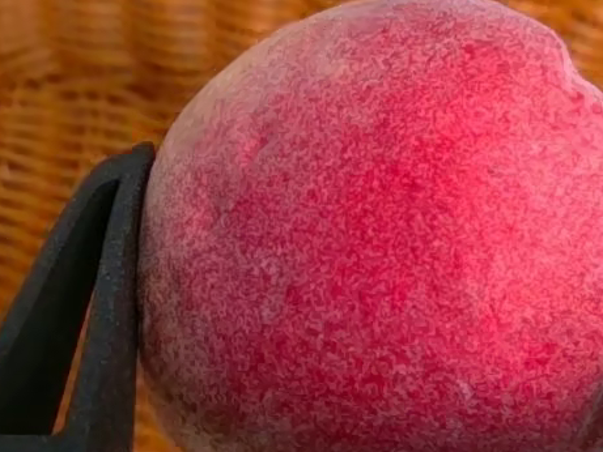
* **depth of point column 407, row 127:** 9cm.
* **point column 293, row 260 depth from viewpoint:** 9cm.
* **distance from camera to the fuzzy pinkish-red peach at column 398, row 259:** 9cm.
* **sensor-to-point column 400, row 88 distance:** 10cm.
* **point column 39, row 301 z-depth:** 10cm.
